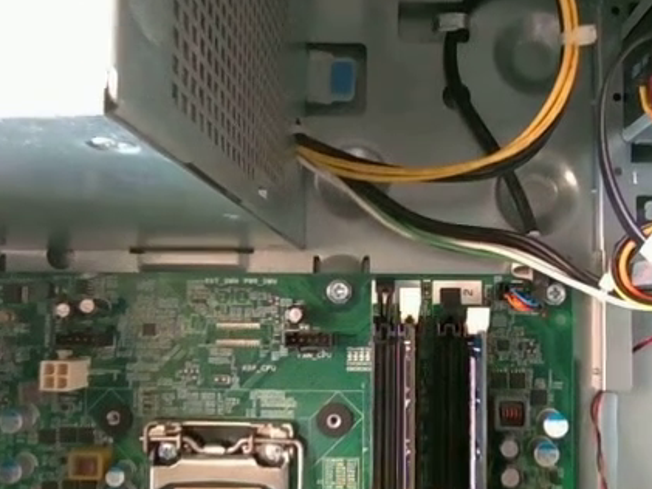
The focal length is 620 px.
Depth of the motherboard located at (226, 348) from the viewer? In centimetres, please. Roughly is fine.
21
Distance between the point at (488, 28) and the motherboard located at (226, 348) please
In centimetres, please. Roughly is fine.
15
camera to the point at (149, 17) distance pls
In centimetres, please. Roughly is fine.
8
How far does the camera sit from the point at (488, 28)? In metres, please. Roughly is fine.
0.22
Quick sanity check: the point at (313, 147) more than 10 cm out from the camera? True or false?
True.
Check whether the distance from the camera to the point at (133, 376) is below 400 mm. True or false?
True.
